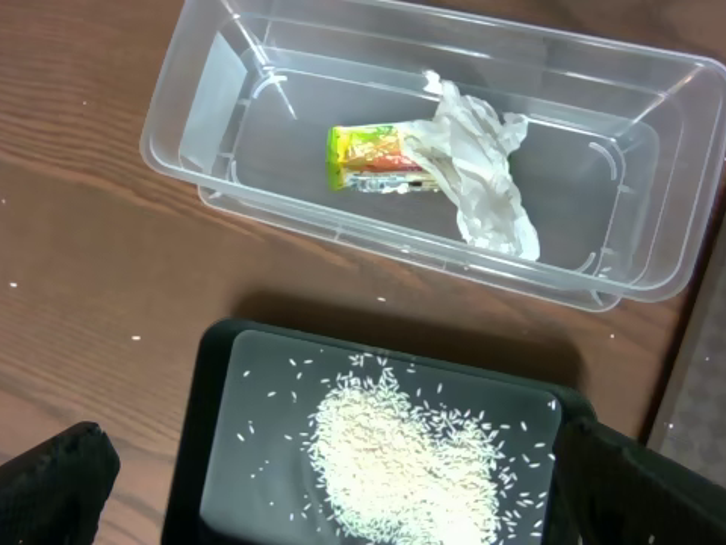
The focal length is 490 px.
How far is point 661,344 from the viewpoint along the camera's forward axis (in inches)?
13.92

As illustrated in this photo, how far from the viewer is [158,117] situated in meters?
0.300

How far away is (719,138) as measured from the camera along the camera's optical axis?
0.265 meters

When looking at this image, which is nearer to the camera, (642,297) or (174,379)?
(642,297)

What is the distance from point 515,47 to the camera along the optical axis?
0.992ft

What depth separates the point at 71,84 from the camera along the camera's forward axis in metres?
0.427

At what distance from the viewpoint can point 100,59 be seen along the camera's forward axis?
427mm

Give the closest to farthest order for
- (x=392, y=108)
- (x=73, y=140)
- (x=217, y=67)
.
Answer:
(x=217, y=67) → (x=392, y=108) → (x=73, y=140)

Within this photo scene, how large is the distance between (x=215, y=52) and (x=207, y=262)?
160mm

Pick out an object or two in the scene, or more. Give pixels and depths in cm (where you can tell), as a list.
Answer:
- clear tub [197,121]
- napkin [484,174]: 32.5 cm

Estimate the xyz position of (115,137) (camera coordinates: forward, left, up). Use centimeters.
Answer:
(41.7, 21.8, 12.0)

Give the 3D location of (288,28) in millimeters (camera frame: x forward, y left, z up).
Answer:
(370, 57, 186)

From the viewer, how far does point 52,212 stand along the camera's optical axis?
0.418 meters

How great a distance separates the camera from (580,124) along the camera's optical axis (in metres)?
0.365

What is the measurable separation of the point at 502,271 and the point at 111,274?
320 millimetres

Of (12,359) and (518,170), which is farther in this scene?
(12,359)

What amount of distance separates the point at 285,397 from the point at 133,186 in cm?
22.2

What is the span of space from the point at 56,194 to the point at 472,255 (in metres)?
0.362
